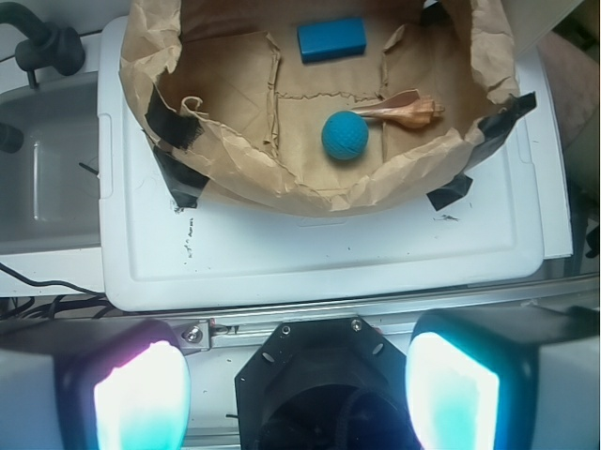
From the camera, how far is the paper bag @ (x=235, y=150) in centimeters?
15.7 cm
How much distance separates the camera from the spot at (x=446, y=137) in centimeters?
15.9 cm
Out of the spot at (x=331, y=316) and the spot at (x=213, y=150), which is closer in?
the spot at (x=213, y=150)
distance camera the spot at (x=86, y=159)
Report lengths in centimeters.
35.8 cm
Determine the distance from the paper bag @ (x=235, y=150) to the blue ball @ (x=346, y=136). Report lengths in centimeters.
12.8 cm
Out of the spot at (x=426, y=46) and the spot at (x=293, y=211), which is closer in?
the spot at (x=293, y=211)
